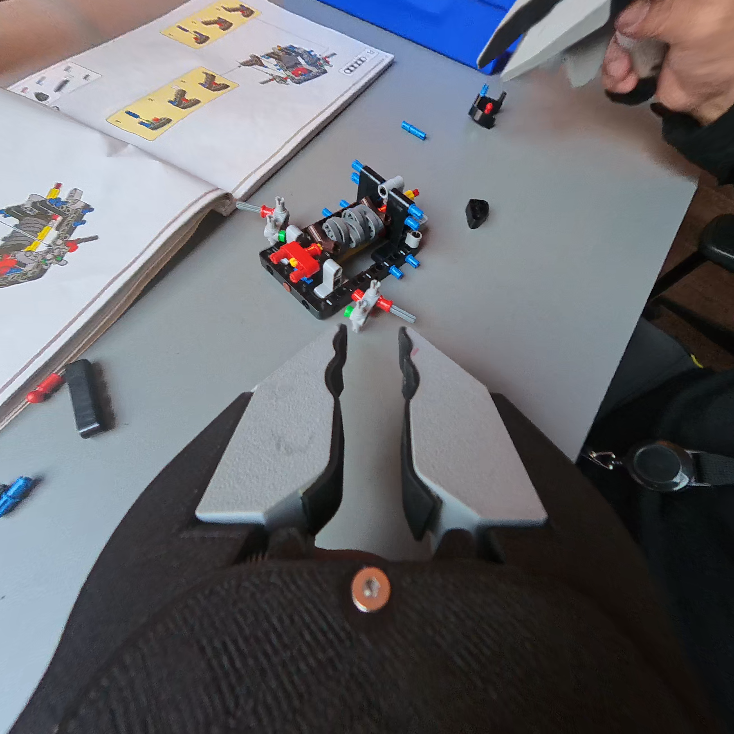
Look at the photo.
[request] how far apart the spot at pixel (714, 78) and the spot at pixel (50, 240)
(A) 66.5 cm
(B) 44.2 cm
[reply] (B) 44.2 cm
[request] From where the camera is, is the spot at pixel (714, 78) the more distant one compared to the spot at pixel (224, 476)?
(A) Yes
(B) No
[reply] (A) Yes
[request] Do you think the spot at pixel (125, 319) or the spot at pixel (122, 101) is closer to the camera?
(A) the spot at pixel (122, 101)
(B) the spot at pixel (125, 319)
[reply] (B) the spot at pixel (125, 319)
